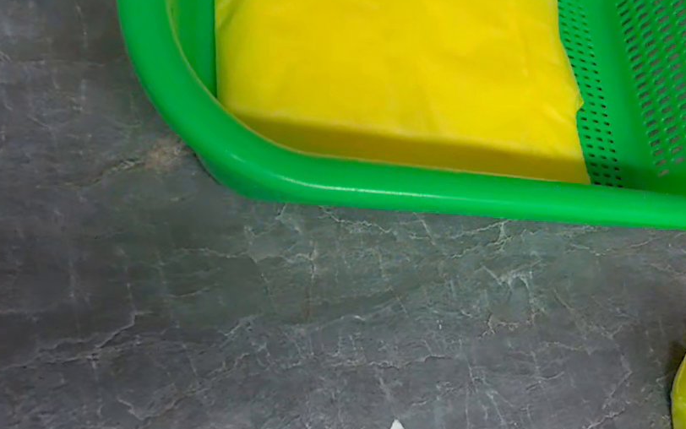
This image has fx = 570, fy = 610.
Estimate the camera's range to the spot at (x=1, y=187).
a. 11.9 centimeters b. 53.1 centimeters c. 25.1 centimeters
c.
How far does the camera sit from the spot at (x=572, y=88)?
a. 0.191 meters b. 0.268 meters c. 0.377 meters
c.
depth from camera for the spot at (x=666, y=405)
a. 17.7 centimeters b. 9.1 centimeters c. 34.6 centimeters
c.
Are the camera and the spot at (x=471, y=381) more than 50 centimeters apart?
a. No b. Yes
a.
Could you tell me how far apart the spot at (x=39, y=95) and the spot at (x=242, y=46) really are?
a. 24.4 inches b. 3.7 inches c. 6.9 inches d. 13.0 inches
b.
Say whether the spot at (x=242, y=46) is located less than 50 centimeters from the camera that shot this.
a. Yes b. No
a.
